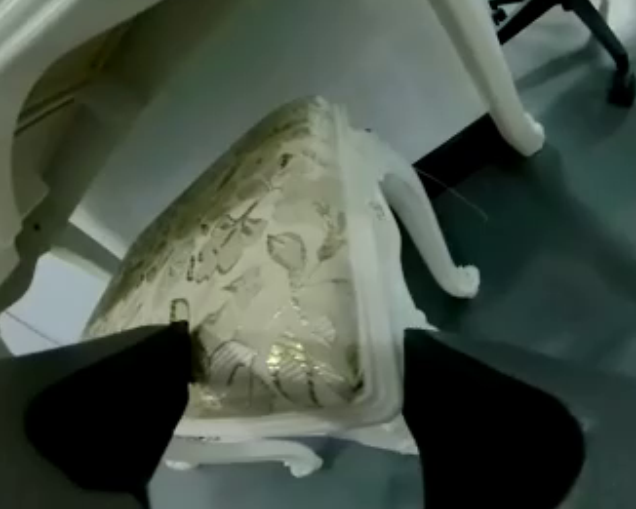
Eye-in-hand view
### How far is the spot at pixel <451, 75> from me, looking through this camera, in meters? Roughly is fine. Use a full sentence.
Along the camera's viewing axis, the spot at pixel <451, 75> is 0.45m out.

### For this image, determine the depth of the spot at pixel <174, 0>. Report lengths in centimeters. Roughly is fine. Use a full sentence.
Seen from the camera, the spot at pixel <174, 0> lies at a depth of 25cm.

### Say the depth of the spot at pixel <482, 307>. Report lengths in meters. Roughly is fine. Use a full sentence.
From where the picture was taken, the spot at pixel <482, 307> is about 0.47m away.

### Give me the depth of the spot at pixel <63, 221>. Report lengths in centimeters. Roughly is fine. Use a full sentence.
In this image, the depth of the spot at pixel <63, 221> is roughly 52cm.

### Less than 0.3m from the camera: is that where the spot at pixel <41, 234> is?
Nope.

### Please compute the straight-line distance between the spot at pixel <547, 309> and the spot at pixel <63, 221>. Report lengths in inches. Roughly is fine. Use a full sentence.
Taking depth into account, the spot at pixel <547, 309> and the spot at pixel <63, 221> are 36in apart.

